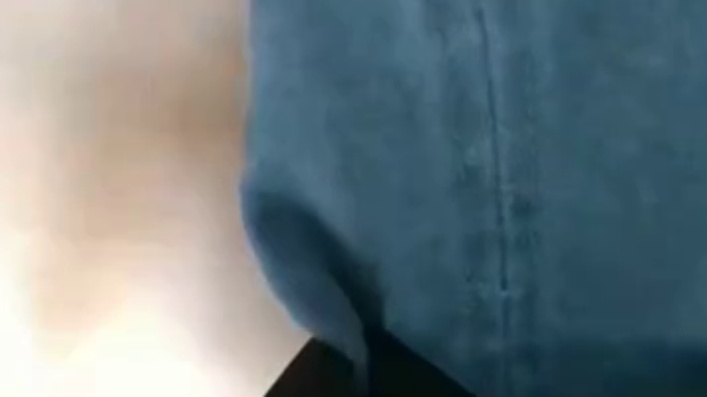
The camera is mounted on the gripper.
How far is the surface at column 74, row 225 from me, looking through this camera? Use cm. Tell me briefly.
10.3 cm from the camera.
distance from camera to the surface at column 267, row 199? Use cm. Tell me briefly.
10.5 cm.
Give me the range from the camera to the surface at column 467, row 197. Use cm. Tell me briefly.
The surface at column 467, row 197 sits about 10.9 cm away.
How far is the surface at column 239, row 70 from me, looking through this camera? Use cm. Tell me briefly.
I'd estimate 9.5 cm.
